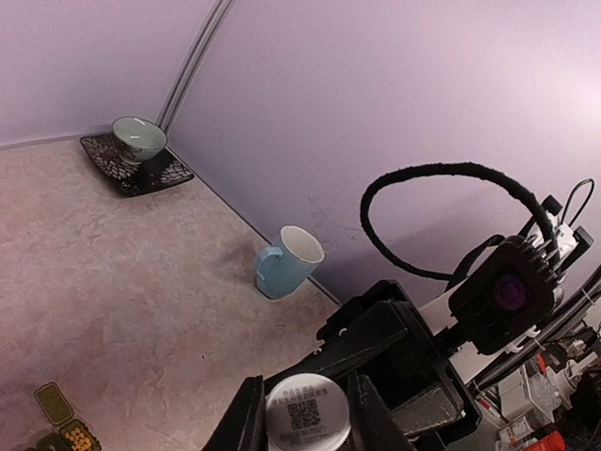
If something moved straight from the lens to each object at the same pace, which trip, to the white cap at (305, 406) or the pale blue ceramic mug, would be quicker?
1) the white cap 2) the pale blue ceramic mug
1
If this were one lens of a stereo pair, which would show the smaller disparity between left and right images: the pale blue ceramic mug or the white cap at (305, 406)?
1) the white cap 2) the pale blue ceramic mug
2
